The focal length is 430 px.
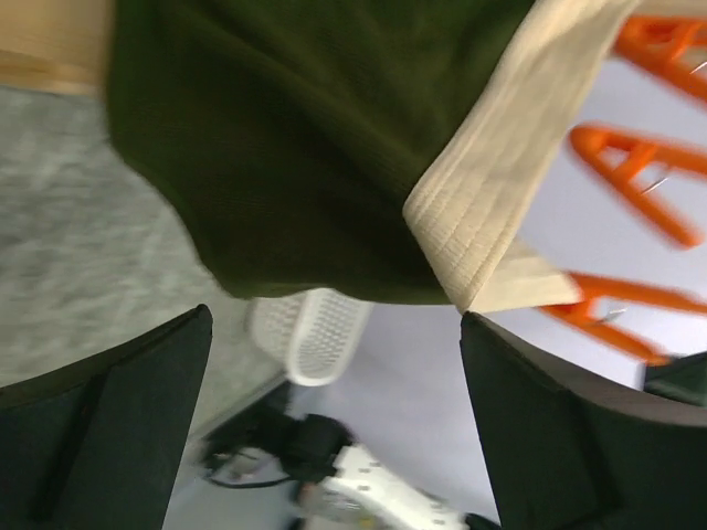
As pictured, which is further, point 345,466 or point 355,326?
point 355,326

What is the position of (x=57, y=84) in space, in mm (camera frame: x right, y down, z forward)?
(-160, -100, 233)

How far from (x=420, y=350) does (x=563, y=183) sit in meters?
0.395

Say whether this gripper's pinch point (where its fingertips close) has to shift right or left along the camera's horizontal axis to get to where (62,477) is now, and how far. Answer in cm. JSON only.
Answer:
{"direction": "left", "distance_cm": 4.4}

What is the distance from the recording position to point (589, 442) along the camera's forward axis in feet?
0.223

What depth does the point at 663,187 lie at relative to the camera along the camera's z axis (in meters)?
0.645

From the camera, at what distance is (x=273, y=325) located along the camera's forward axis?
0.538 m

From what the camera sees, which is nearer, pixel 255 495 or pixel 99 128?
pixel 99 128

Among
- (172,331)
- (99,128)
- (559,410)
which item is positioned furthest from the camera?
(99,128)

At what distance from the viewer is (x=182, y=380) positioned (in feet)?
0.410

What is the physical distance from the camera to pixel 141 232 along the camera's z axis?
37.5 centimetres

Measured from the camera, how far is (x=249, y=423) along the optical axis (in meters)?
0.631

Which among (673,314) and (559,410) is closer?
(559,410)

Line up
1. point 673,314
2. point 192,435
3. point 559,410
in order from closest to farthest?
point 559,410 < point 192,435 < point 673,314

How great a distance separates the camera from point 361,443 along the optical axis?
3.075 ft

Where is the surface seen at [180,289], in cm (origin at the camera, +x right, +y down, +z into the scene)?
(-17.4, 2.2, 43.9)

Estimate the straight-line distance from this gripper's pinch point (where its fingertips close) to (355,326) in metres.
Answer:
0.589

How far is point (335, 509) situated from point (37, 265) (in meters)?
0.716

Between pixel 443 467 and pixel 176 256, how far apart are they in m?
0.707

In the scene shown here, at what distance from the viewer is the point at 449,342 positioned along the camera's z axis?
82.2 cm

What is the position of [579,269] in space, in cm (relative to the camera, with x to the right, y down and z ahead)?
(37.7, 0.4, 71.1)

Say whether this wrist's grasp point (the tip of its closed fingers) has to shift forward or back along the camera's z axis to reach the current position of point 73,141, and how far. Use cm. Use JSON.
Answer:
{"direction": "forward", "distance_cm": 15.0}

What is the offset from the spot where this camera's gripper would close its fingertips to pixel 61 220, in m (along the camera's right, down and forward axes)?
(-0.203, -0.052, 0.158)

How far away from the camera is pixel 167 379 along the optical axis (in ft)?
0.377

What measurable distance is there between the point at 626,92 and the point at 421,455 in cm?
74.5

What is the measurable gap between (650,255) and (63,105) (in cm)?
76.5

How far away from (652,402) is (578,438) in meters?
0.015
